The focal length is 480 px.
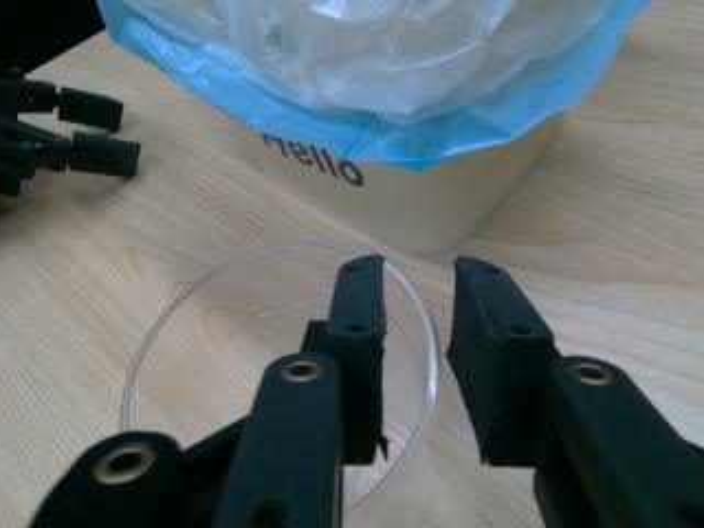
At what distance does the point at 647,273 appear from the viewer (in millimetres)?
198

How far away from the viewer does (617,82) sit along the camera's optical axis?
0.280 m

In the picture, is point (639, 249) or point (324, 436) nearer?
point (324, 436)

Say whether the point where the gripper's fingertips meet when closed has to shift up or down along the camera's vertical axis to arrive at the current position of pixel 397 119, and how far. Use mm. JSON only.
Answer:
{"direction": "up", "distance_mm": 48}

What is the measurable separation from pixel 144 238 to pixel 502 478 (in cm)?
23.1

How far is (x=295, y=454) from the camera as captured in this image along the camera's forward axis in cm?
5.5

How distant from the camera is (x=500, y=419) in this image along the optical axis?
0.077 metres

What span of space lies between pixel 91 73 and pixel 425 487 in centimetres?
46.6

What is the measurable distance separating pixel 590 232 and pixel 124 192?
281 millimetres

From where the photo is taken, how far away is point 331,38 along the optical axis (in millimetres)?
130

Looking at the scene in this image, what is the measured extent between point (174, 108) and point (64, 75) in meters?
0.170

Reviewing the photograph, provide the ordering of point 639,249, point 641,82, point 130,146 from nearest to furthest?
1. point 639,249
2. point 641,82
3. point 130,146

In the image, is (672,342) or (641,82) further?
(641,82)

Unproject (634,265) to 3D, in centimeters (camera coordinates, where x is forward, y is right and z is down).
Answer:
(20.2, 12.4, 0.1)

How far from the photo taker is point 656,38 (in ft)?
0.982

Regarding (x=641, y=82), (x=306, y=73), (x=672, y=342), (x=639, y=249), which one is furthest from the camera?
(x=641, y=82)

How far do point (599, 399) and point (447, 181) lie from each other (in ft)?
0.459

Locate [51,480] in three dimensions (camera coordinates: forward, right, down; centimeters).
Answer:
(20.2, -12.3, 8.9)

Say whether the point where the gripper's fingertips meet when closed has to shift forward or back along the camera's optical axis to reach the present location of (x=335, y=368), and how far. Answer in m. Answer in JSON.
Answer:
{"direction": "back", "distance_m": 0.041}

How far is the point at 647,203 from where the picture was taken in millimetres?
221

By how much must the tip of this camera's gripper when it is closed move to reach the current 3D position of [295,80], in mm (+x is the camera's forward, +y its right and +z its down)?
(44, -33, -66)

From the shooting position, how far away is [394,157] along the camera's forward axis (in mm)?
145

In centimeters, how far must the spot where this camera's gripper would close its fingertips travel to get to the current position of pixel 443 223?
10.6

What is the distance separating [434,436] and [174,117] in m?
0.306

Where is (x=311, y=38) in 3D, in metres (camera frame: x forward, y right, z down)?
(0.136, -0.011, -0.064)

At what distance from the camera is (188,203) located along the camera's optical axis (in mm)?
298

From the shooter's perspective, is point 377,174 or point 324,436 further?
point 377,174
